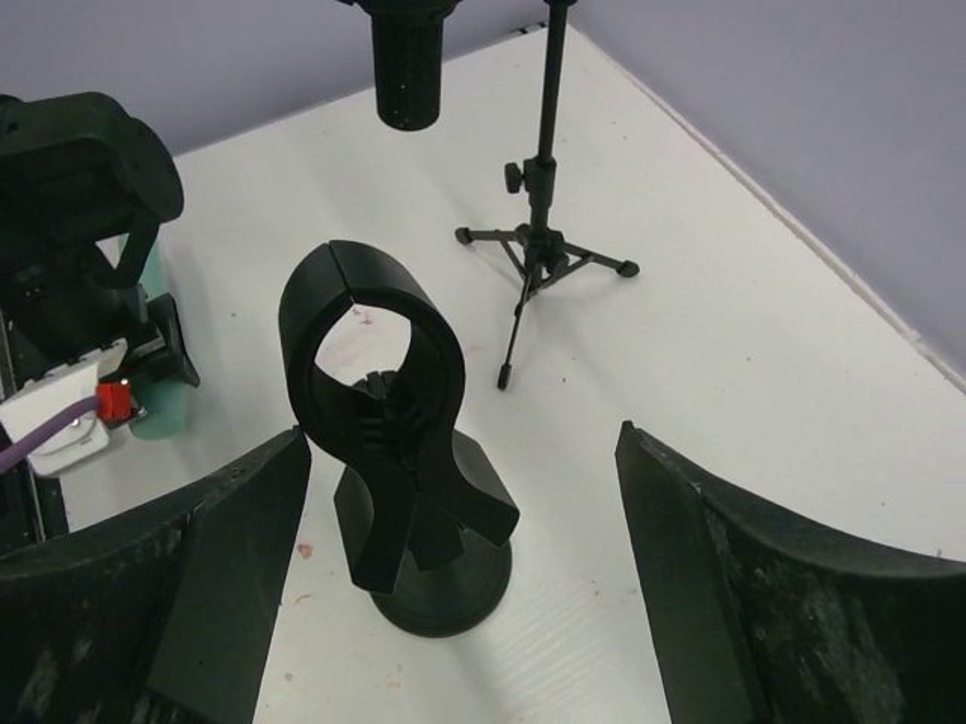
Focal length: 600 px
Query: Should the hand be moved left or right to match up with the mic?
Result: left
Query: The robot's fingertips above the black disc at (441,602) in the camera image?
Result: yes
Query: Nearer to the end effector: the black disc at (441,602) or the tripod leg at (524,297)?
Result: the black disc
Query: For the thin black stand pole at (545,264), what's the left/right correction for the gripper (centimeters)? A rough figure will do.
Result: 6 cm right
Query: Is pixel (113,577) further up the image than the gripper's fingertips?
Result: no
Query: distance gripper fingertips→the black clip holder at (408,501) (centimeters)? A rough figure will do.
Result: 3 cm
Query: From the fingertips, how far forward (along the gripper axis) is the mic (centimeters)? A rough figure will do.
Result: 25 cm
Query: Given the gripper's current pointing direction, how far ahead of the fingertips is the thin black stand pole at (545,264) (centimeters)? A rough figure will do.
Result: 30 cm
